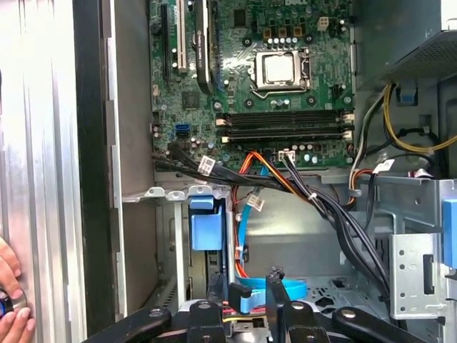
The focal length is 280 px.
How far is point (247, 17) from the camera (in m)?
0.34
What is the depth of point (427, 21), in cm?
21.3
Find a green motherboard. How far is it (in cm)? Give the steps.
Position in the image: (251, 74)
Opposite edges: (151, 84), (351, 84)
Size in the image = 351 − 151 = 200 px
Actual size ≈ 24.5 cm
Depth = focal length × actual size ÷ size in the image = 280 × 24.5 ÷ 200 = 34.3 cm
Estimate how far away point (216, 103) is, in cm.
34.4
